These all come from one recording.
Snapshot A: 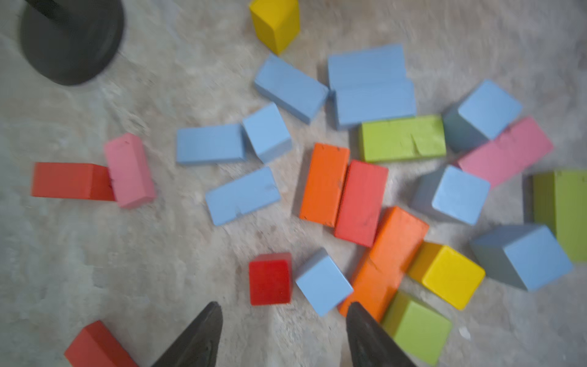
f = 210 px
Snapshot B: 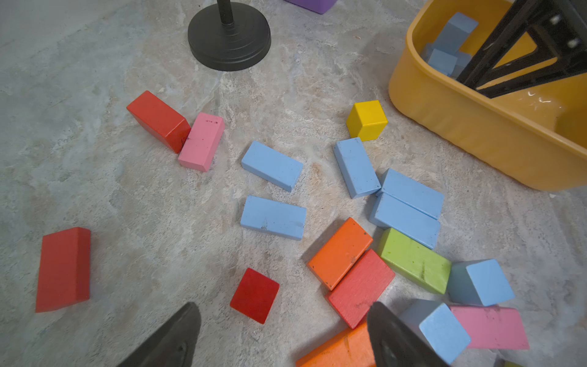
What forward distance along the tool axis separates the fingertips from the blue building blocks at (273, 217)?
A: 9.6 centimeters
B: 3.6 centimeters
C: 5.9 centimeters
A
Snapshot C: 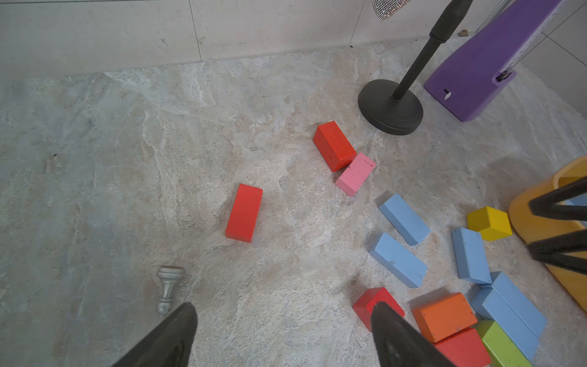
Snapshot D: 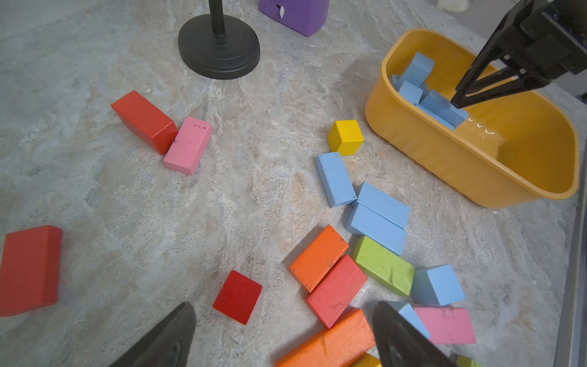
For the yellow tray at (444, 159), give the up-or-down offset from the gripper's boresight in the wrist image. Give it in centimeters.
Up 1.1 centimeters.
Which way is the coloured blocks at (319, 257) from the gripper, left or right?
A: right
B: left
A
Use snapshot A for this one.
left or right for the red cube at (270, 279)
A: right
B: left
B
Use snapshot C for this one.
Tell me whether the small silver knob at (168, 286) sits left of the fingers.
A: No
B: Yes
B
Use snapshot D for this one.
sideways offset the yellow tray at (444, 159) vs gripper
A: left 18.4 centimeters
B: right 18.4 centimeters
B
